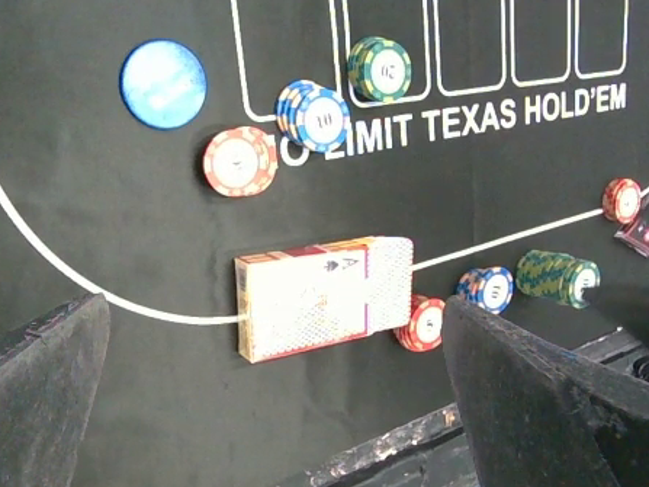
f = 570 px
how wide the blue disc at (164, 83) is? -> 4.9 centimetres.
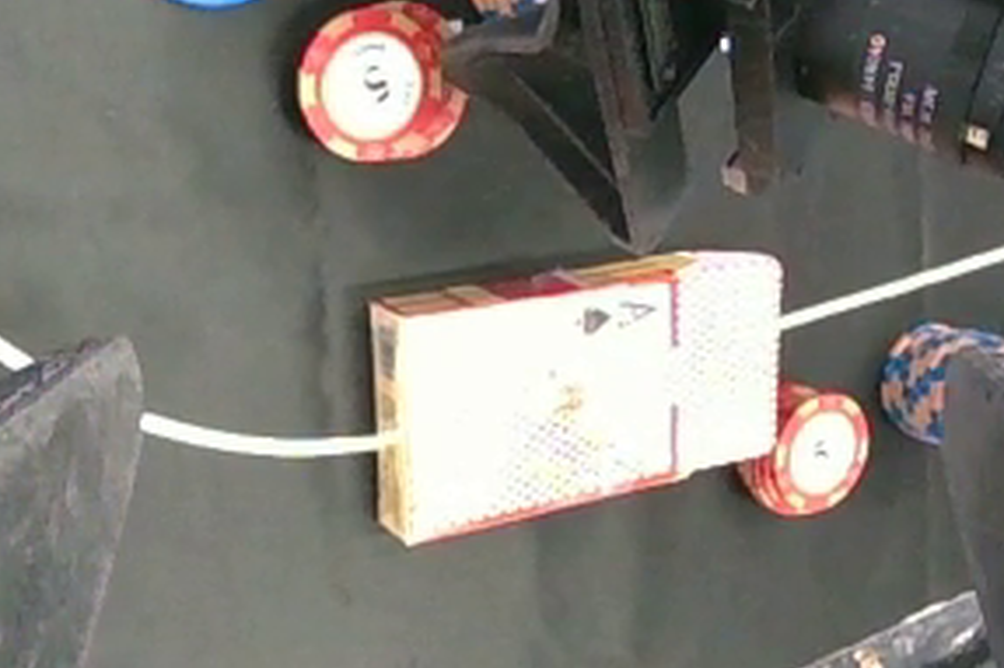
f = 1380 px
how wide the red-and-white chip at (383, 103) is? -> 3.8 centimetres.
